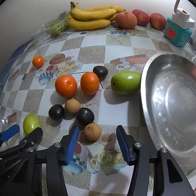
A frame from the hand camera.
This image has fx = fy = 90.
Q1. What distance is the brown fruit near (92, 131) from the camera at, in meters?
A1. 0.117m

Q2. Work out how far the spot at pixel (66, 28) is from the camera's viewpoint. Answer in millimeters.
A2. 299mm

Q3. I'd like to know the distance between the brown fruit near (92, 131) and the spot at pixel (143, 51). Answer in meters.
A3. 0.210m

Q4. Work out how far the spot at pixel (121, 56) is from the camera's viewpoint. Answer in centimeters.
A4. 18.6cm

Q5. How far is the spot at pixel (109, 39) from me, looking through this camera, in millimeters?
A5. 215mm

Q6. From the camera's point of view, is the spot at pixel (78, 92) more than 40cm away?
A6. no

